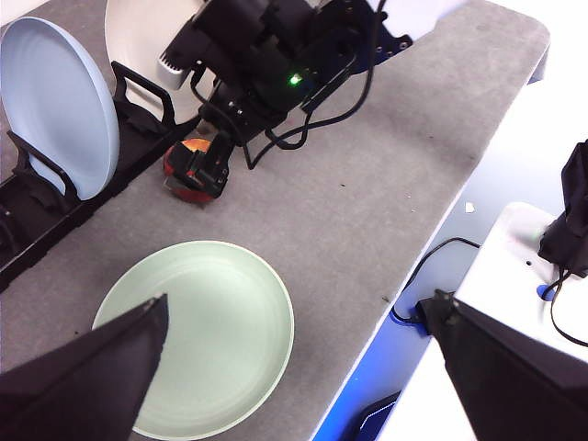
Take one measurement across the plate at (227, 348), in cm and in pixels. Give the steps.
Real size ≈ 19.7 cm
Opposite edges: (166, 249), (236, 423)
Size in the image = √((236 - 166)² + (423 - 249)²) = 188 px
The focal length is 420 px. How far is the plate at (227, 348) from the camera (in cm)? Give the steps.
Depth = focal length · real size / size in the image = 420 · 19.7 / 188 = 44.0 cm
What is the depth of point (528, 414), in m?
0.087
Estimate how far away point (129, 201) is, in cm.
53.8
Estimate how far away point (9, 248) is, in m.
0.468
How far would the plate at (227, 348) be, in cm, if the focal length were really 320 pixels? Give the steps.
Depth = focal length · real size / size in the image = 320 · 19.7 / 188 = 33.5 cm
